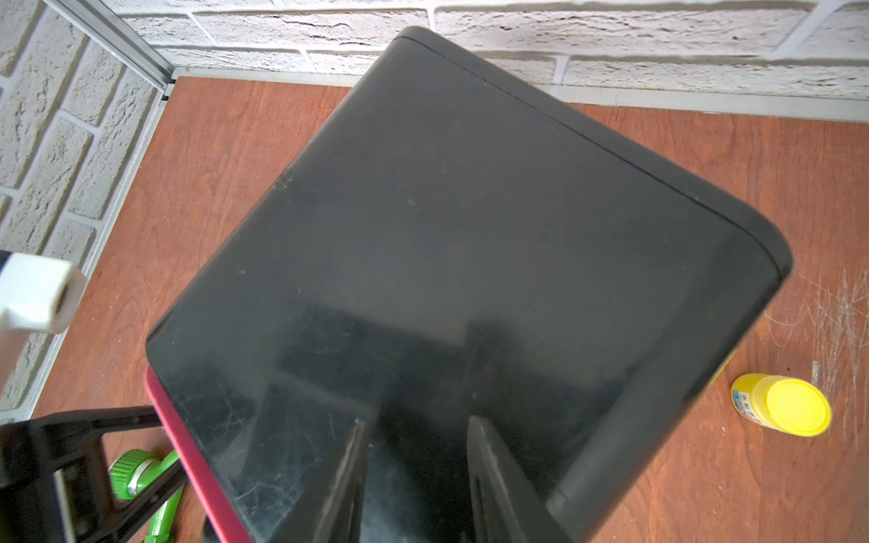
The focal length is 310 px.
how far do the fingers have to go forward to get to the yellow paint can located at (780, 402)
8.1 centimeters.
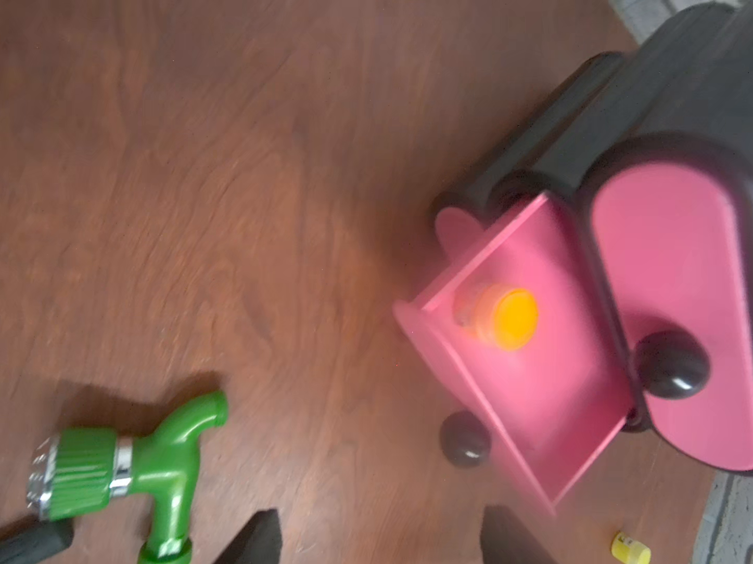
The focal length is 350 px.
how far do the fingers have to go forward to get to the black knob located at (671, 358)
7.8 centimeters.
